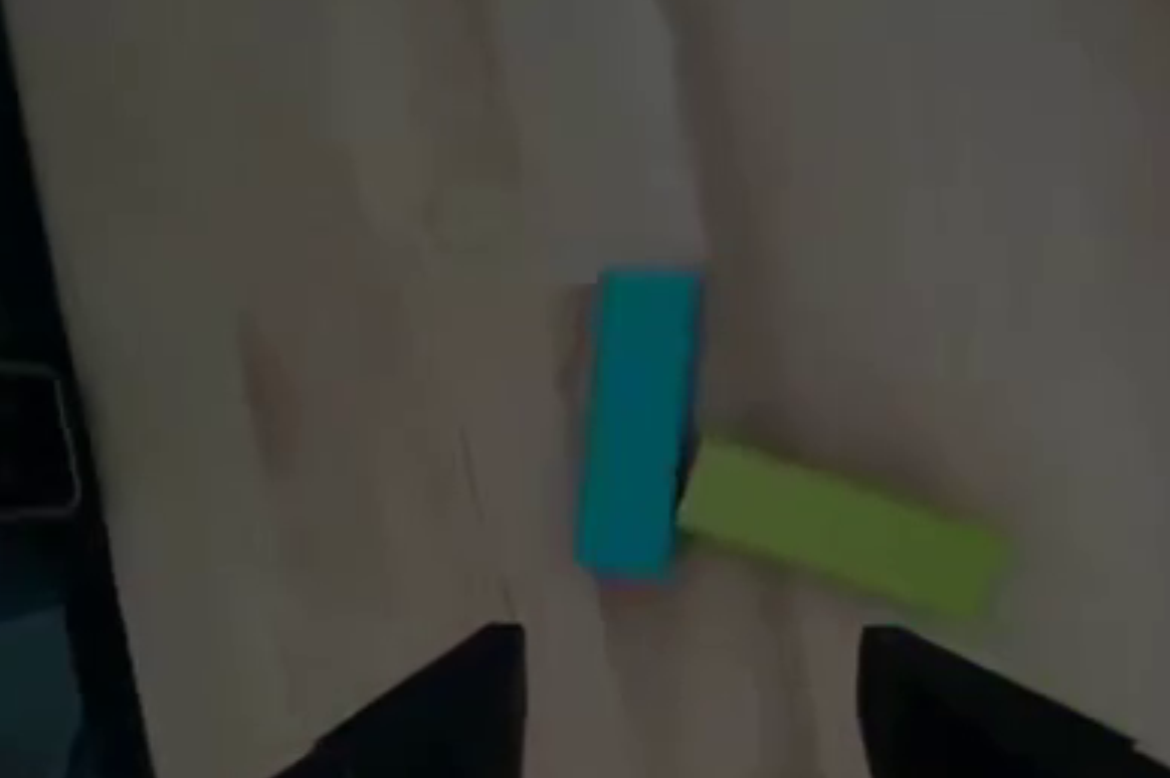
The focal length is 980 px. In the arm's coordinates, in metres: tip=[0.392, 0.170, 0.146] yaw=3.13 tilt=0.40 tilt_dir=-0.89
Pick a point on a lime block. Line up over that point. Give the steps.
Lime block: pixel (842, 529)
Spot straight below the gripper: (792, 537)
Offset right in the image ≈ 0.012 m
Offset up in the image ≈ 0.002 m
Image right, in the arm's axes = (cos(yaw), sin(yaw)) = (cos(3.13), sin(3.13)) = (-1.000, 0.012)
Image up, in the arm's axes = (-sin(yaw), cos(yaw)) = (-0.012, -1.000)
Move = offset right × image right + offset up × image up = 0.012 × (-1.000, 0.012) + 0.002 × (-0.012, -1.000) = (-0.012, -0.002) m
Goal = tip + move = (0.392, 0.170) + (-0.012, -0.002) = (0.380, 0.168) m
Distance to move = √((-0.012)² + (-0.002)²) = 0.012 m
Lined up before the move (within 0.02 m)? 0.012 < 0.02, so yes
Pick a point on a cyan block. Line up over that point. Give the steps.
Cyan block: pixel (643, 423)
Spot straight below the gripper: (792, 537)
Offset right in the image ≈ -0.037 m
Offset up in the image ≈ 0.028 m
Image right, in the arm's axes = (cos(yaw), sin(yaw)) = (cos(3.13), sin(3.13)) = (-1.000, 0.012)
Image up, in the arm's axes = (-sin(yaw), cos(yaw)) = (-0.012, -1.000)
Move = offset right × image right + offset up × image up = -0.037 × (-1.000, 0.012) + 0.028 × (-0.012, -1.000) = (0.037, -0.028) m
Goal = tip + move = (0.392, 0.170) + (0.037, -0.028) = (0.429, 0.142) m
Distance to move = √(0.037² + (-0.028)²) = 0.046 m
Lined up before the move (within 0.02 m)? 0.046 ≥ 0.02, so no
